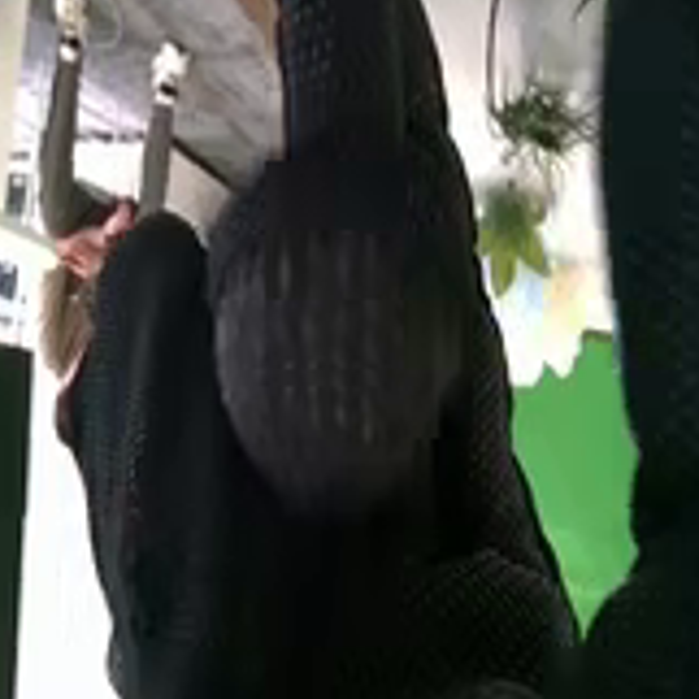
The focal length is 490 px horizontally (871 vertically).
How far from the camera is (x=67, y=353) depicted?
6.568ft

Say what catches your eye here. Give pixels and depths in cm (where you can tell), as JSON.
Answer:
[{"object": "person", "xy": [84, 236], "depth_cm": 204.2}, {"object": "sprig", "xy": [536, 123]}]

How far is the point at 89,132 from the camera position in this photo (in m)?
2.965

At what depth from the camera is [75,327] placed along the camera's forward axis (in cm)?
202.3

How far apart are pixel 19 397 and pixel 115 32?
5.331 ft

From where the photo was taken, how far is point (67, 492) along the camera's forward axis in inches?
116.14

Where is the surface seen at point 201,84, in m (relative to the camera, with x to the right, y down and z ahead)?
(-0.714, -0.721, 2.312)

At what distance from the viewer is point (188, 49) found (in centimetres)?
207.3

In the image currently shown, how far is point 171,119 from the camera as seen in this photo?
2.185 meters

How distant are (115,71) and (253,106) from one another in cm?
68.0

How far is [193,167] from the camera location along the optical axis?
297.4 cm

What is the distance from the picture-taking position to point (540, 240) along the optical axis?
22.0cm

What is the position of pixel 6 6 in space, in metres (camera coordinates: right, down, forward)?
(-1.305, -0.733, 1.779)

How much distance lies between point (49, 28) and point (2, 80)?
15.04 inches
